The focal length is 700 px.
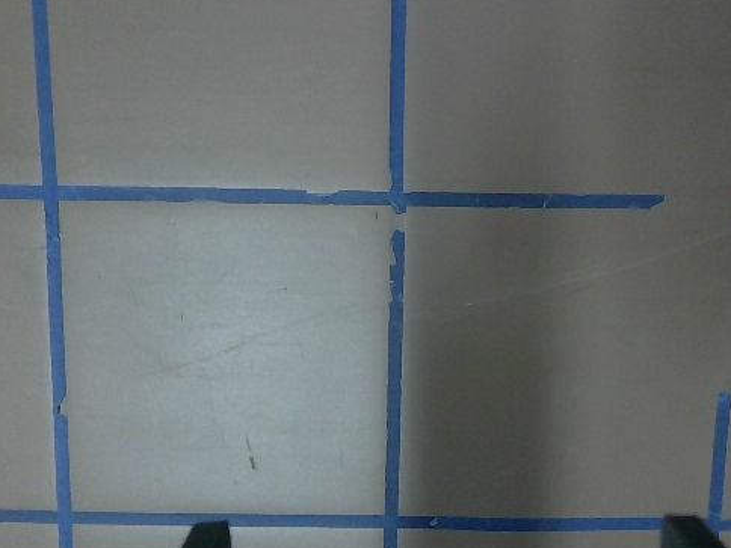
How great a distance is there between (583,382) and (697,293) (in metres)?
0.10

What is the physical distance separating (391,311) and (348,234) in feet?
0.21

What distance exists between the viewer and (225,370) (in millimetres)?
505

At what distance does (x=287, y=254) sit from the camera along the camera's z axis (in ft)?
1.62

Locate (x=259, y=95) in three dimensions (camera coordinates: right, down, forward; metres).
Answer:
(-0.072, -0.121, 0.478)

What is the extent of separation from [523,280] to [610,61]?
159 millimetres

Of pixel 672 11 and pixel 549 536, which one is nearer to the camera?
pixel 672 11

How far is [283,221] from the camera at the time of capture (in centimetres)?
48.9

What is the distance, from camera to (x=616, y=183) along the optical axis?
481 mm

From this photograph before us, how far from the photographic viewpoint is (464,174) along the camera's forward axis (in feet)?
1.58

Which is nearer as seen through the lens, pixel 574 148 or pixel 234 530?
pixel 574 148

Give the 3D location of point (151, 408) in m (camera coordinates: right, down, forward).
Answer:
(-0.154, 0.097, 0.510)

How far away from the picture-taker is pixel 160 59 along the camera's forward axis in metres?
0.48

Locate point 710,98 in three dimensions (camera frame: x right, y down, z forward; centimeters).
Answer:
(23.5, -12.0, 47.2)

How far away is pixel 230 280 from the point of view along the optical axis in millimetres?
496

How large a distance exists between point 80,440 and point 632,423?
0.40 metres

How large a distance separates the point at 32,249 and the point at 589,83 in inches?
15.78

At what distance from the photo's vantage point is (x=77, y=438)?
1.686 ft

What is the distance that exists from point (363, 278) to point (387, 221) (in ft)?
0.14

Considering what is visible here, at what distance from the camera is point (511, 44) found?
470mm
